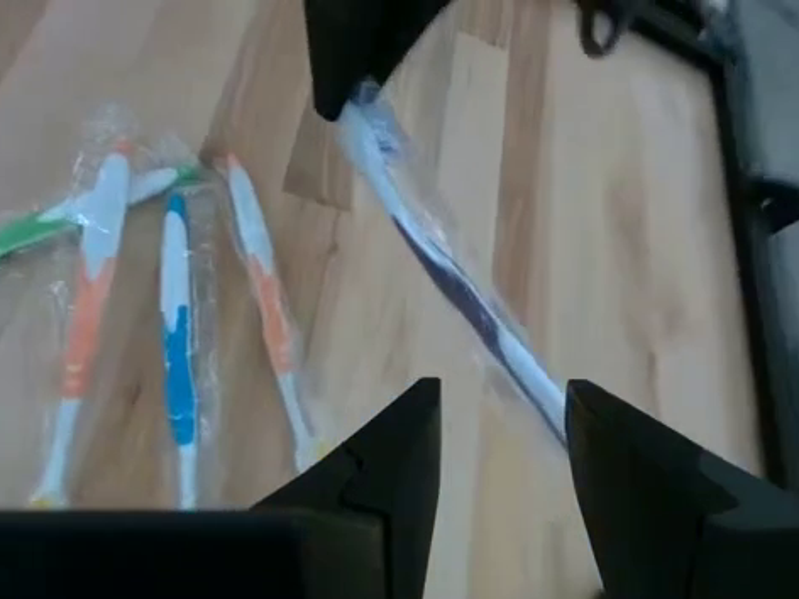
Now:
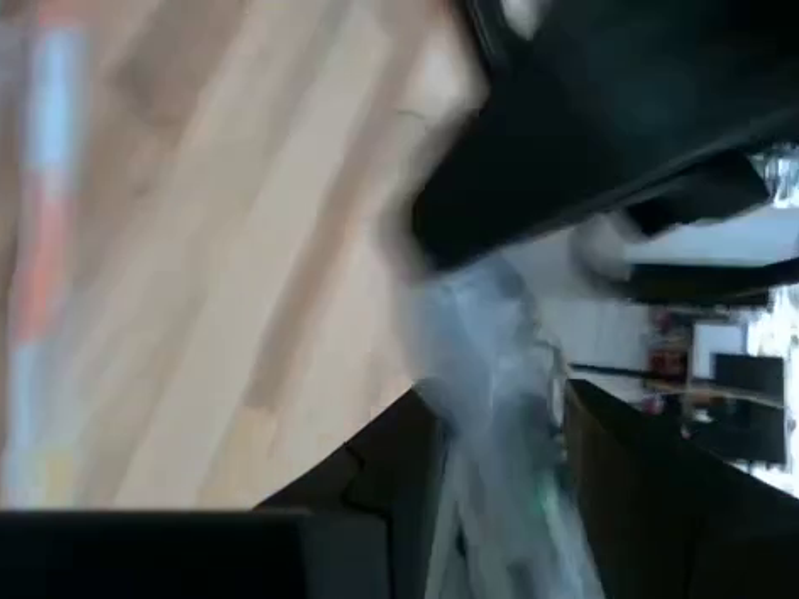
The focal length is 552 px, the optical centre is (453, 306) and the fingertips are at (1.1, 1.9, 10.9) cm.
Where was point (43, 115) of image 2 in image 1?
[241, 226]
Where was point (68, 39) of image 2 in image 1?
[247, 172]
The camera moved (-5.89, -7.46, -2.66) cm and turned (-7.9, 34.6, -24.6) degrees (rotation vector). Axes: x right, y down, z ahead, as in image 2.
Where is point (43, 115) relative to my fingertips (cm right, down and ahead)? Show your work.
Match in image 1: (241, 226)
Lens distortion: small
With the camera's turn undone = (241, 226) rotated by (7.9, -34.6, 24.6) degrees = (-234, -171)
Shift in y = -171 − 115 = -286 px
Pixels from centre = -171 − 306 = -477 px
Depth = (focal length × move down − pixels from centre × move ahead) ÷ shift = (552 × (-7.46) − (-477) × (-2.66)) ÷ (-286) = (-4117.92 − 1268.82) ÷ (-286) = -5386.74 ÷ (-286) = 18.8 cm
Right of the camera ≈ -14.1 cm
Down from the camera ≈ -6.6 cm
From the fingertips = (right, down, depth) − fingertips = (-14.1, -6.6, 18.8) − (1.1, 1.9, 10.9) = (-15.2, -8.5, 7.9) cm
Would closing now pinch that exact spot? no
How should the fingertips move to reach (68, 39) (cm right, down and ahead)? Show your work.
Match in image 1: (247, 172)
Lens distortion: small
With the camera's turn undone = (247, 172) rotated by (7.9, -34.6, 24.6) degrees = (-181, -243)
Shift in y = -243 − 39 = -282 px
Pixels from centre = -243 − 306 = -549 px
Depth = (focal length × move down − pixels from centre × move ahead) ÷ shift = (552 × (-7.46) − (-549) × (-2.66)) ÷ (-282) = (-4117.92 − 1460.34) ÷ (-282) = -5578.26 ÷ (-282) = 19.8 cm
Right of the camera ≈ -14.0 cm
Down from the camera ≈ -9.7 cm
From the fingertips = (right, down, depth) − fingertips = (-14.0, -9.7, 19.8) − (1.1, 1.9, 10.9) = (-15.1, -11.6, 8.9) cm
Would closing now pinch that exact spot? no
